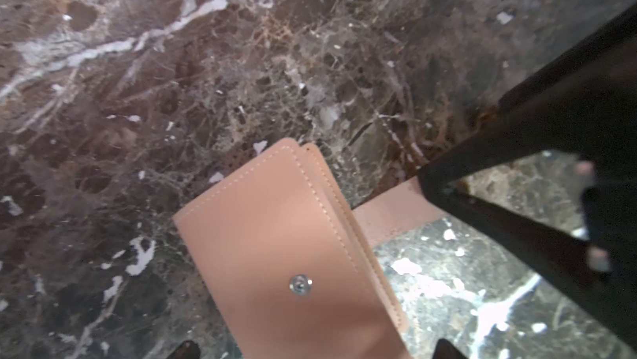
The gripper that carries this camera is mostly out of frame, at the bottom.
[request] how far should the hand go to the side and up or down to be in front of the card holder at (269, 229)
In centimetres, please.
[reply] left 1.9 centimeters, up 2.9 centimeters
[request] How far ahead, along the approach direction, is the card holder at (269, 229) from the gripper fingers in centimetres?
[reply] approx. 3.3 centimeters
